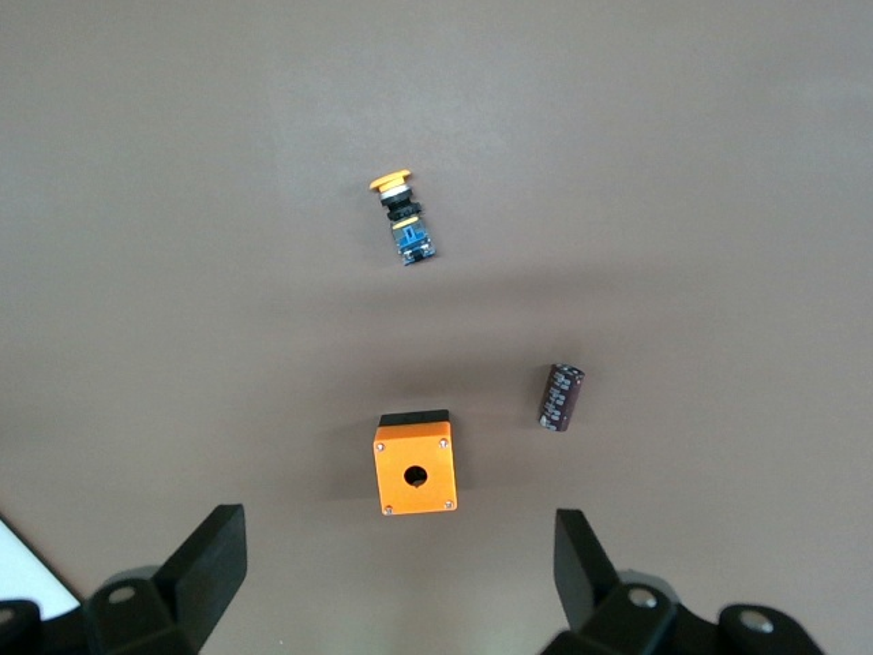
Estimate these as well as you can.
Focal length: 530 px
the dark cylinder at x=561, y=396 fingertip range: 0.372 m.
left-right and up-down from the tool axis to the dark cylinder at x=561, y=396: 0.132 m right and 0.045 m down.
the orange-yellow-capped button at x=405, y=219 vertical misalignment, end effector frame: 0.121 m up.
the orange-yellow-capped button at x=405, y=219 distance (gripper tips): 0.337 m.
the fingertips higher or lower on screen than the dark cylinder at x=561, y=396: Lower.
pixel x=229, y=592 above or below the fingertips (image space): Below.
